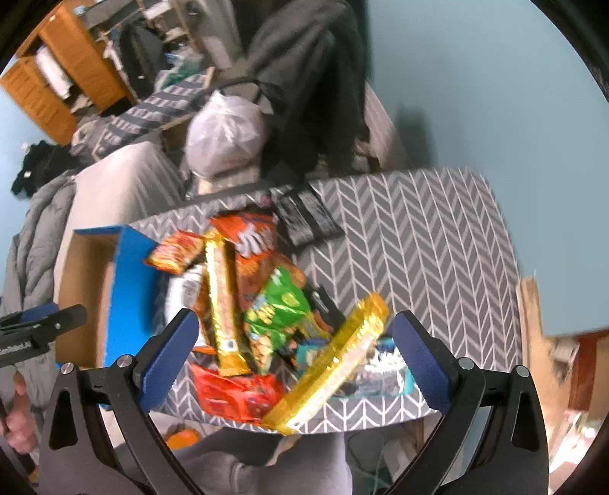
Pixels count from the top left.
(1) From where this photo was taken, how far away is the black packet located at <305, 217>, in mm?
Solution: 340 mm
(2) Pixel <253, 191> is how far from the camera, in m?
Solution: 0.489 m
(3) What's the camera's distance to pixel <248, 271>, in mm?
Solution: 288 mm
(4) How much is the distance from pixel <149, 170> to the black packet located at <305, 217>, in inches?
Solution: 43.6 in
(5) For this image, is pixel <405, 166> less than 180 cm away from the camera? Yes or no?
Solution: yes
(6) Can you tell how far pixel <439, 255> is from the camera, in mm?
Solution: 320 mm
